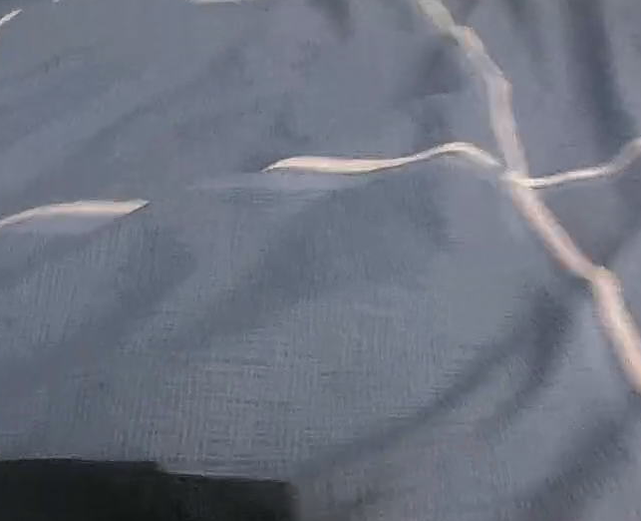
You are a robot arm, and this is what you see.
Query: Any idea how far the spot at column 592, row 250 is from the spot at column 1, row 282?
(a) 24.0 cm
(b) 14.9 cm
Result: (a)
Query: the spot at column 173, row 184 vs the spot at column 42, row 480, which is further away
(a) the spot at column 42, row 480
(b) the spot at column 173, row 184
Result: (b)
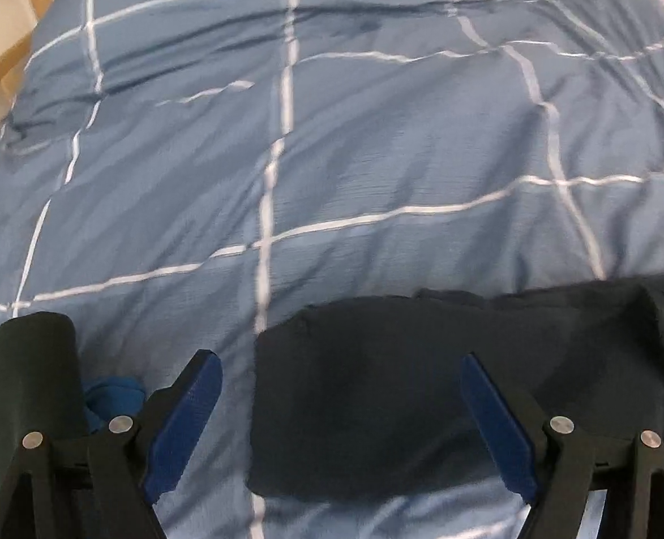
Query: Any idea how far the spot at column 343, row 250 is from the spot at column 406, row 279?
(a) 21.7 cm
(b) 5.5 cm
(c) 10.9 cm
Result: (b)
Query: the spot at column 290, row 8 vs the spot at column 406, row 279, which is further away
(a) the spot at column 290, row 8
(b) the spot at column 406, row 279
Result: (a)
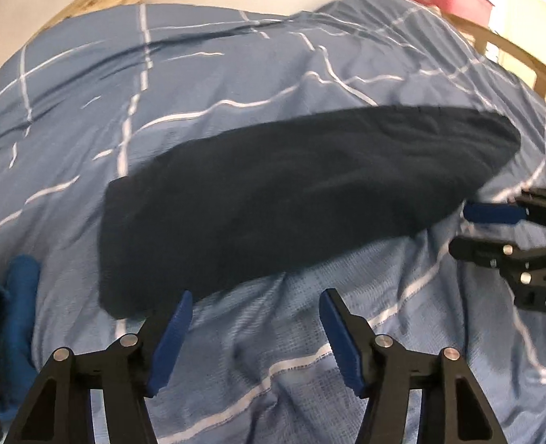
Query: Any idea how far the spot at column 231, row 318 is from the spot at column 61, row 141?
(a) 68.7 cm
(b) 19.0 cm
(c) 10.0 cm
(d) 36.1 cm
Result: (d)
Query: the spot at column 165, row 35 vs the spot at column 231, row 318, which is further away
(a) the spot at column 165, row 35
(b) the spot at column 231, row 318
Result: (a)
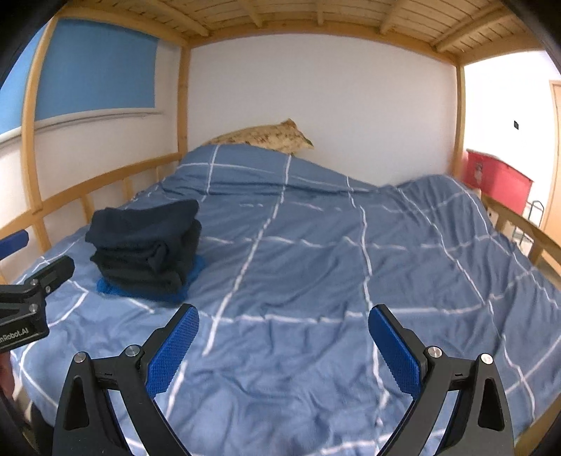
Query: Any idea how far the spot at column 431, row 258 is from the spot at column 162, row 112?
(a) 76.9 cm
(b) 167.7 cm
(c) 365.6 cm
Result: (b)
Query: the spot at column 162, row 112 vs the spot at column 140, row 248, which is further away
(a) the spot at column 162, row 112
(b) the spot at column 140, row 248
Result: (a)
